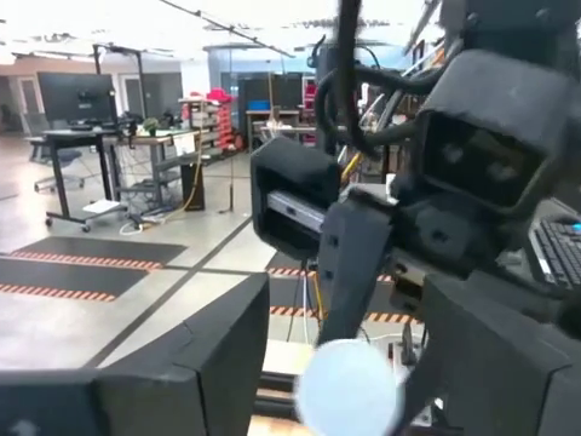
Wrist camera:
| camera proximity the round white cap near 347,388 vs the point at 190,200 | The round white cap near 347,388 |
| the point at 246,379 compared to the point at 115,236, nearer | The point at 246,379 |
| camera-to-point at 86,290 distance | 2.76 m |
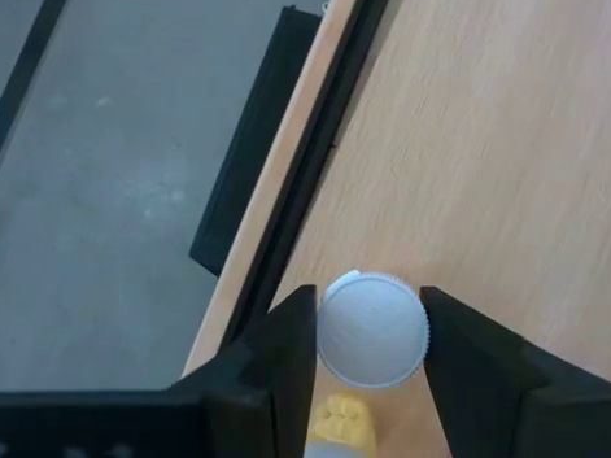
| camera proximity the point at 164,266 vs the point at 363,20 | The point at 363,20 |
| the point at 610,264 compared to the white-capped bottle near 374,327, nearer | The white-capped bottle near 374,327 |
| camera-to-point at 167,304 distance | 1.19 m |
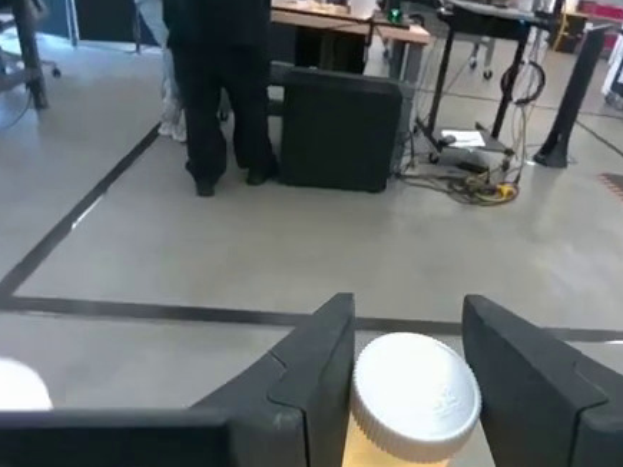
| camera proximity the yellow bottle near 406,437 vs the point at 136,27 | The yellow bottle near 406,437 |
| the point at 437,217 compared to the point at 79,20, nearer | The point at 437,217 |
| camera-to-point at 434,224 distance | 2.33 m |
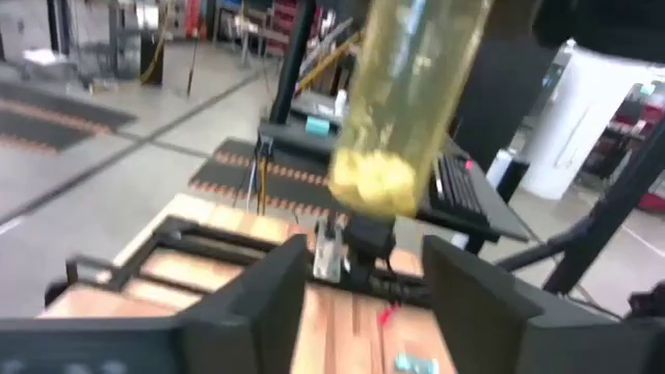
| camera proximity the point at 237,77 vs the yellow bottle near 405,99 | The yellow bottle near 405,99 |
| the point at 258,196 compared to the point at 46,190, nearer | The point at 258,196 |
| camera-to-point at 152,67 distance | 3.86 m |
